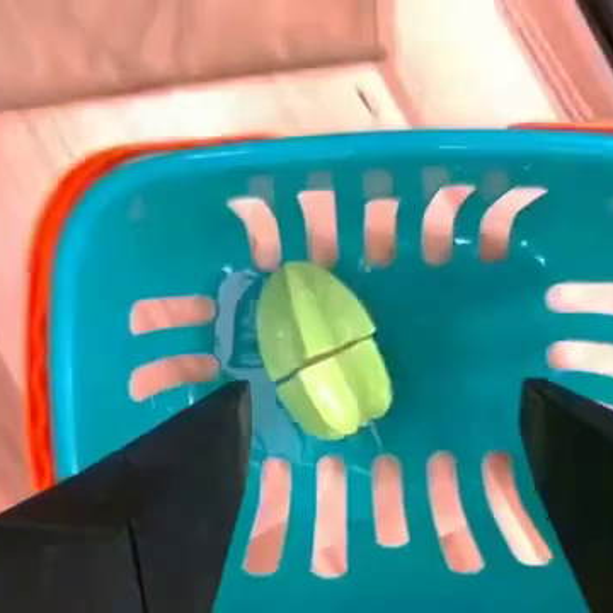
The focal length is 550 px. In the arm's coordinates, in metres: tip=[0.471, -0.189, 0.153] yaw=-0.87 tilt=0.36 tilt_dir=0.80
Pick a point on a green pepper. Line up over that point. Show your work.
Green pepper: pixel (314, 322)
Going straight down, the gripper lands at: (378, 354)
Gap right in the image ≈ -0.025 m
Gap up in the image ≈ 0.012 m
Image right, in the arm's axes = (cos(yaw), sin(yaw)) = (cos(-0.87), sin(-0.87)) = (0.645, -0.764)
Image up, in the arm's axes = (-sin(yaw), cos(yaw)) = (0.764, 0.645)
Move = gap right * image right + gap up * image up = -0.025 * (0.645, -0.764) + 0.012 * (0.764, 0.645) = (-0.007, 0.027) m
Goal = tip + move = (0.471, -0.189) + (-0.007, 0.027) = (0.464, -0.162) m
Length of the move = sqrt((-0.007)^2 + 0.027^2) = 0.028 m
Lined up already (within 0.02 m)? 0.028 >= 0.02, so no
